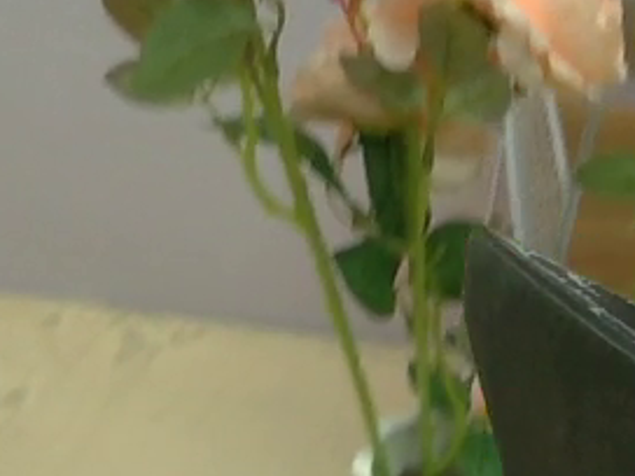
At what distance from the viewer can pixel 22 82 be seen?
63.3cm

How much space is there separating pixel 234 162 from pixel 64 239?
6.51 inches

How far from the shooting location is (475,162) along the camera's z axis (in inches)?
12.17

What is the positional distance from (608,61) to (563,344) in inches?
6.88

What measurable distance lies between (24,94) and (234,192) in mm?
168

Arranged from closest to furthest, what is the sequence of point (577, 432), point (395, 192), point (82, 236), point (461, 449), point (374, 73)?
point (577, 432)
point (374, 73)
point (395, 192)
point (461, 449)
point (82, 236)

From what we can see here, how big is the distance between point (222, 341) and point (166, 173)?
14.8 cm

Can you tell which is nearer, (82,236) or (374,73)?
(374,73)

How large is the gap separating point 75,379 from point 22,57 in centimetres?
24.5

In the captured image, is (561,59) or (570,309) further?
(561,59)

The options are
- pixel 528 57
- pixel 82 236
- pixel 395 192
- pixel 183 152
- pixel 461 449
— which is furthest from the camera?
pixel 82 236

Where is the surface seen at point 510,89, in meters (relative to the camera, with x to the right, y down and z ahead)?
(0.056, -0.044, 0.277)

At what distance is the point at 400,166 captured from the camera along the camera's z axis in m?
0.311

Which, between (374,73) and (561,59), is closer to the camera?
(561,59)

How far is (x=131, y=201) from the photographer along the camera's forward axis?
2.251ft

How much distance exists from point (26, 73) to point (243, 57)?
1.361 feet

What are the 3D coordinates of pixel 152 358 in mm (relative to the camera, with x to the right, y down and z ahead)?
(-128, 92, 713)

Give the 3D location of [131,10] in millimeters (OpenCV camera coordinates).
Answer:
(-52, -63, 248)

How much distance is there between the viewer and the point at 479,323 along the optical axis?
0.479 ft

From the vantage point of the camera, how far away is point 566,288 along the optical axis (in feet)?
0.390

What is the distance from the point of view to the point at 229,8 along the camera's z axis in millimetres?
250

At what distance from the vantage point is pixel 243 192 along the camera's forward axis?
668 mm

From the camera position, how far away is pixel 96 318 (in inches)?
29.15
